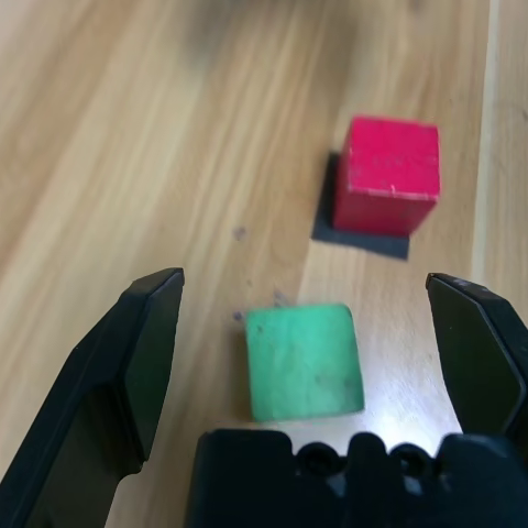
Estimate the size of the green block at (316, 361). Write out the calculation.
Actual size ≈ 3.9 cm
Edge pixels: (248, 366), (358, 358)
Size in pixels = √((358 − 248)² + (366 − 358)²) = 110 px
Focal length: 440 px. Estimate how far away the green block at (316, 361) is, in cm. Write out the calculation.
Depth = focal length × actual size ÷ size in pixels = 440 × 3.9 ÷ 110 = 15.6 cm
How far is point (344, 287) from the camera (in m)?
0.207
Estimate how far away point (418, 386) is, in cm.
19.0
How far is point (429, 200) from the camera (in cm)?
18.3
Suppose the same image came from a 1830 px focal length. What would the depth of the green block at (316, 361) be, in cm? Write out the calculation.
Depth = focal length × actual size ÷ size in pixels = 1830 × 3.9 ÷ 110 = 64.9 cm
